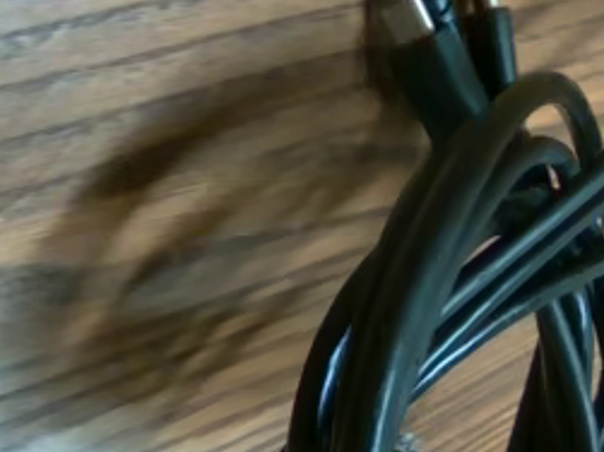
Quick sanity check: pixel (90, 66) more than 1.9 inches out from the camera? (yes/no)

yes

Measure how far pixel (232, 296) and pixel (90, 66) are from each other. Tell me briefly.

It comes to 1.9 inches.

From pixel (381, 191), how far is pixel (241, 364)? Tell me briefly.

I get 1.6 inches.

